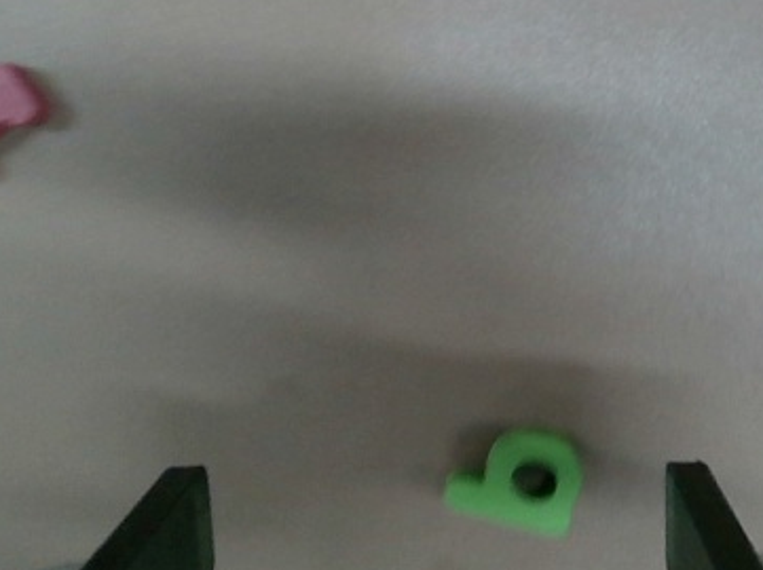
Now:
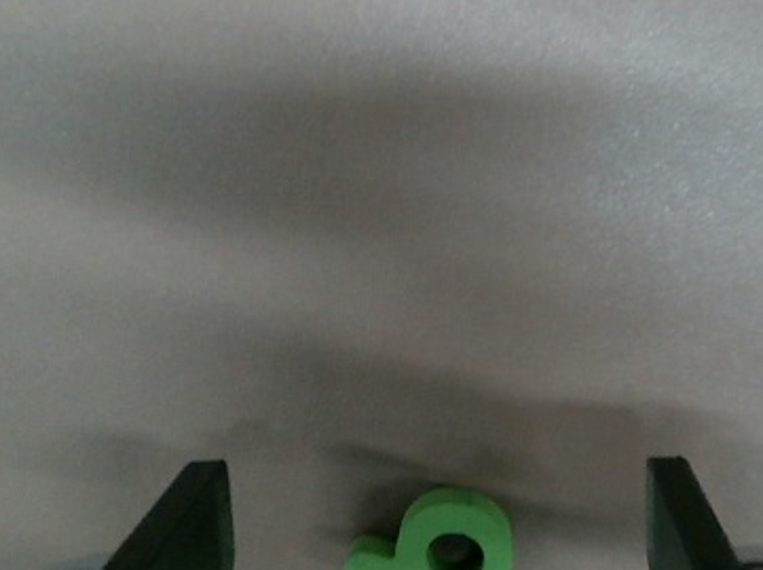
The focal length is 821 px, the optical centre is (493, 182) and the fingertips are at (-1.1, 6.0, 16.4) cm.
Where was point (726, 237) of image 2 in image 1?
[740, 217]
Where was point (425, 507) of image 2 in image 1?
[507, 440]
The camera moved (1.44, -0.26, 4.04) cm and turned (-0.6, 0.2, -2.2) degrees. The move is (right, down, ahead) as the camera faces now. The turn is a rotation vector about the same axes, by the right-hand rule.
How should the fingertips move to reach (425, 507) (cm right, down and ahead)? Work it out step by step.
In image 1: (507, 440)
Lens distortion: small
Without the rotation = (507, 440) rotated by (0.6, -0.2, 2.2) degrees = (494, 431)
Parallax in y = 431 − 507 = -76 px
Pixels from centre = 431 − 182 = 249 px
Depth = (focal length × move down − pixels from centre × move ahead) / parallax = (821 × (-0.26) − 249 × 4.04) / (-76) = (-213.46 − 1005.96) / (-76) = -1219.42 / (-76) = 16.0 cm
Right of the camera = (x − centre x) × depth / focal length = (425 − 493) × 16.0 / 821 = -1.3 cm
Down from the camera = (y − centre y) × depth / focal length = (507 − 182) × 16.0 / 821 = 6.3 cm
From the fingertips = (right, down, depth) − fingertips = (-1.3, 6.3, 16.0) − (-1.1, 6.0, 16.4) = (-0.2, 0.3, -0.4) cm
Is that point where the fingertips would close? yes
